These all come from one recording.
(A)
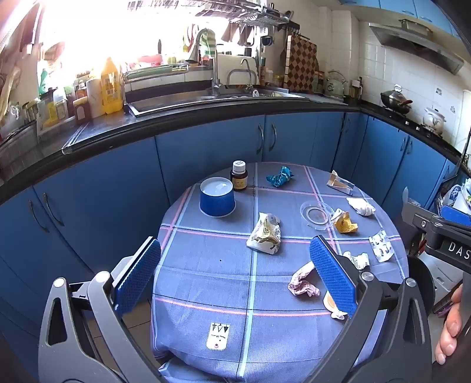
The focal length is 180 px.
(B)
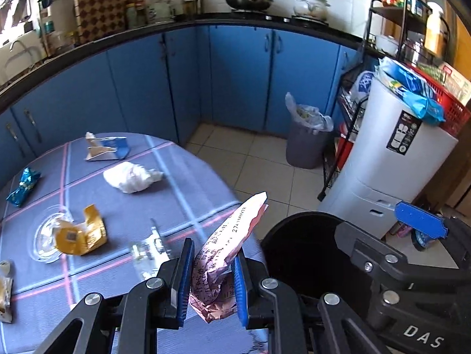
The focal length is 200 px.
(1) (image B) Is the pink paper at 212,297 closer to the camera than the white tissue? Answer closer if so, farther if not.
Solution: Closer.
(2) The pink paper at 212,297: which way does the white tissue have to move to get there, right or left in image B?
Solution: Right.
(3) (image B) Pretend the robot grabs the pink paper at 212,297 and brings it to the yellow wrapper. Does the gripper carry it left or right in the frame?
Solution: Left.
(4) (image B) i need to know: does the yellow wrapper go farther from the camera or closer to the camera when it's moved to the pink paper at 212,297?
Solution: Closer.
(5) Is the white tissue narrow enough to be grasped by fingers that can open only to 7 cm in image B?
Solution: Yes.
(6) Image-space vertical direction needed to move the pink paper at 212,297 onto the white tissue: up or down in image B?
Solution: Up.
